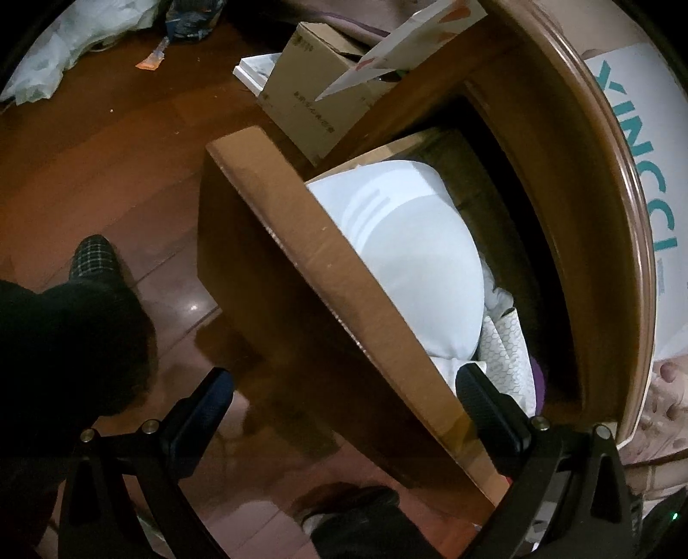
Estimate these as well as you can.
Q: hey which is further back, the spot at pixel <286, 410> or the spot at pixel <379, 256>
A: Between the spot at pixel <286, 410> and the spot at pixel <379, 256>, the more distant from the lens is the spot at pixel <286, 410>.
Q: Let me know the depth of the spot at pixel <312, 499>.
A: The distance from the camera to the spot at pixel <312, 499> is 40 cm.
Q: How long would a straight line from the spot at pixel <286, 410> to the spot at pixel <305, 94> be?
A: From the spot at pixel <286, 410> to the spot at pixel <305, 94> it is 58 cm.
Q: Range to the spot at pixel <178, 373>?
A: Measured from the camera, the spot at pixel <178, 373> is 34 cm away.
Q: Assess if the spot at pixel <186, 458> is at a larger distance from the camera than the spot at pixel <213, 83>.
A: No
